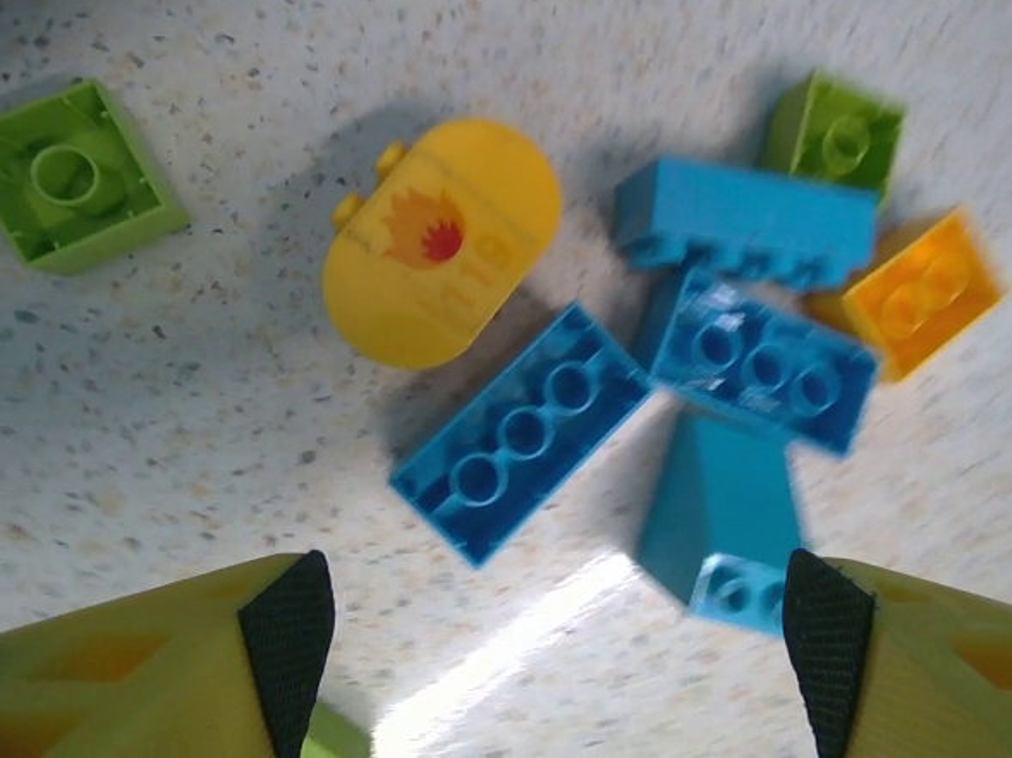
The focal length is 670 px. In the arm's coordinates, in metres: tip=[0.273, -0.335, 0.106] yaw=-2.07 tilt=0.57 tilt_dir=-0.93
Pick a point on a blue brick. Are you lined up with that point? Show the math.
Blue brick: at (478, 478)
Spot straight below the gripper: (484, 497)
Offset right in the picture ≈ -0.001 m
Offset up in the picture ≈ 0.004 m
Picture right, in the arm's axes = (cos(yaw), sin(yaw)) = (cos(-2.07), sin(-2.07)) = (-0.479, -0.878)
Picture up, in the arm's axes = (-sin(yaw), cos(yaw)) = (0.878, -0.479)
Move = offset right × picture right + offset up × picture up = -0.001 × (-0.479, -0.878) + 0.004 × (0.878, -0.479) = (0.004, -0.001) m
Goal = tip + move = (0.273, -0.335) + (0.004, -0.001) = (0.277, -0.336) m
Length of the move = √(0.004² + (-0.001)²) = 0.004 m
Lined up (within 0.02 m)? 0.004 < 0.02, so yes
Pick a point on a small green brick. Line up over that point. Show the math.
Small green brick: at (337, 727)
Spot straight below the gripper: (484, 497)
Offset right in the picture ≈ -0.036 m
Offset up in the picture ≈ -0.059 m
Picture right, in the arm's axes = (cos(yaw), sin(yaw)) = (cos(-2.07), sin(-2.07)) = (-0.479, -0.878)
Picture up, in the arm's axes = (-sin(yaw), cos(yaw)) = (0.878, -0.479)
Move = offset right × picture right + offset up × picture up = -0.036 × (-0.479, -0.878) + (-0.059) × (0.878, -0.479) = (-0.035, 0.060) m
Goal = tip + move = (0.273, -0.335) + (-0.035, 0.060) = (0.238, -0.275) m
Length of the move = √((-0.035)² + 0.060²) = 0.069 m
Lined up before the move (within 0.02 m)? 0.069 ≥ 0.02, so no
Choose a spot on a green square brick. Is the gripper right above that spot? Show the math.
Green square brick: at (86, 195)
Spot straight below the gripper: (484, 497)
Offset right in the picture ≈ -0.088 m
Offset up in the picture ≈ 0.069 m
Picture right, in the arm's axes = (cos(yaw), sin(yaw)) = (cos(-2.07), sin(-2.07)) = (-0.479, -0.878)
Picture up, in the arm's axes = (-sin(yaw), cos(yaw)) = (0.878, -0.479)
Move = offset right × picture right + offset up × picture up = -0.088 × (-0.479, -0.878) + 0.069 × (0.878, -0.479) = (0.103, 0.044) m
Goal = tip + move = (0.273, -0.335) + (0.103, 0.044) = (0.376, -0.291) m
Length of the move = √(0.103² + 0.044²) = 0.112 m
Lined up (within 0.02 m)? 0.112 ≥ 0.02, so no
